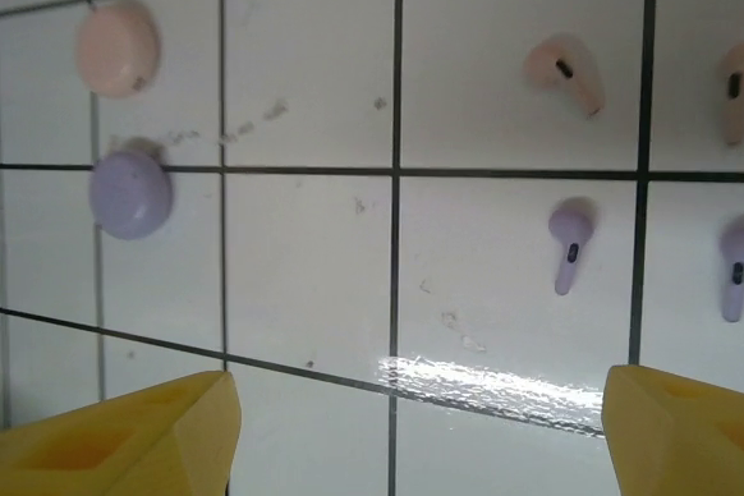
How much approach distance remains between the fingertips and the lilac charging case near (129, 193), in mm? Answer: 174 mm
Compute the lateral displacement of the lilac charging case from the center of the fingertips. Answer in mm. Answer: 151 mm left
